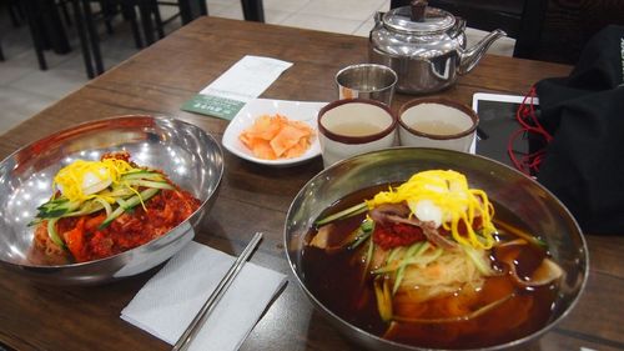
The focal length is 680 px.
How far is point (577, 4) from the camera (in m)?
0.941
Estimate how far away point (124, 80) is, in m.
0.802
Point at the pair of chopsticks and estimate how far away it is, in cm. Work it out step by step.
Pixel: (216, 296)
Opposite edges: (177, 350), (261, 232)
Apparent size = √((261 - 177)² + (350 - 232)²) = 145 px
Physical size ≈ 10.3 cm
Distance from the camera = focal length · physical size / apparent size = 680 · 10.3 / 145 = 48.3 cm
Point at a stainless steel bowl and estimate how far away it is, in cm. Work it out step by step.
Pixel: (477, 177)
Opposite edges: (292, 202), (582, 235)
Apparent size = √((582 - 292)² + (235 - 202)²) = 292 px
Physical size ≈ 22.7 cm
Distance from the camera = focal length · physical size / apparent size = 680 · 22.7 / 292 = 52.9 cm
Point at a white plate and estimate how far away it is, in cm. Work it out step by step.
Pixel: (272, 109)
Opposite edges: (224, 135), (315, 121)
Apparent size = √((315 - 224)² + (135 - 121)²) = 92 px
Physical size ≈ 9.5 cm
Distance from the camera = focal length · physical size / apparent size = 680 · 9.5 / 92 = 70.2 cm
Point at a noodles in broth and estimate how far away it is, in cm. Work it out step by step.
Pixel: (429, 265)
Opposite edges: (307, 242), (557, 287)
Apparent size = √((557 - 307)² + (287 - 242)²) = 254 px
Physical size ≈ 17.7 cm
Distance from the camera = focal length · physical size / apparent size = 680 · 17.7 / 254 = 47.4 cm
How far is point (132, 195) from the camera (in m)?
0.535
